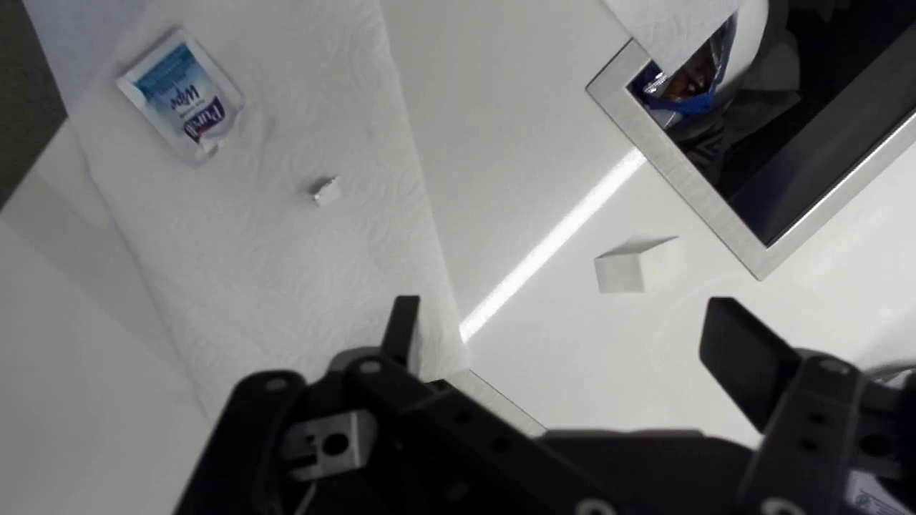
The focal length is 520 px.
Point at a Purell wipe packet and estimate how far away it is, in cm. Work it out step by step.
Position in the image: (176, 84)
Opposite edges: (154, 126), (220, 68)
Span in the image = √((220 − 154)² + (126 − 68)²) = 88 px
True span ≈ 5.0 cm
Distance = focal length × true span / span in the image = 520 × 5.0 / 88 = 29.5 cm
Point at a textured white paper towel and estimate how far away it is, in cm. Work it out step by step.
Position in the image: (278, 272)
Opposite edges: (115, 218), (412, 142)
Span in the image = √((412 − 115)² + (218 − 142)²) = 307 px
True span ≈ 18.0 cm
Distance = focal length × true span / span in the image = 520 × 18.0 / 307 = 30.5 cm
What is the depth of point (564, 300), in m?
0.359
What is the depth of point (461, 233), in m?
0.336
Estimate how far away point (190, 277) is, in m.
0.325
